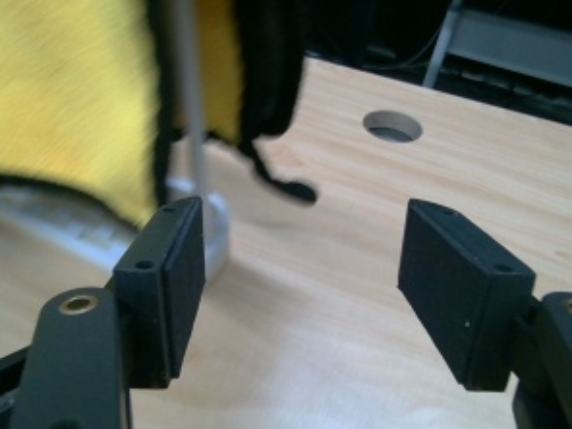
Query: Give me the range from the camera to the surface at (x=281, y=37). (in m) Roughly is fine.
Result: 0.16 meters
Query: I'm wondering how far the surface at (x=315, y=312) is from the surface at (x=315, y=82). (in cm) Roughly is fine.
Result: 26 centimeters
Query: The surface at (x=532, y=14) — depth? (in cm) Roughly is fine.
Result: 154 centimeters
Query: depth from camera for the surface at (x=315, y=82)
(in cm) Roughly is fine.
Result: 41 centimeters
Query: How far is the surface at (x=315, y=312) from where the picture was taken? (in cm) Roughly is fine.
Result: 22 centimeters
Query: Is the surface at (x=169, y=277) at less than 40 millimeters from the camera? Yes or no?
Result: no
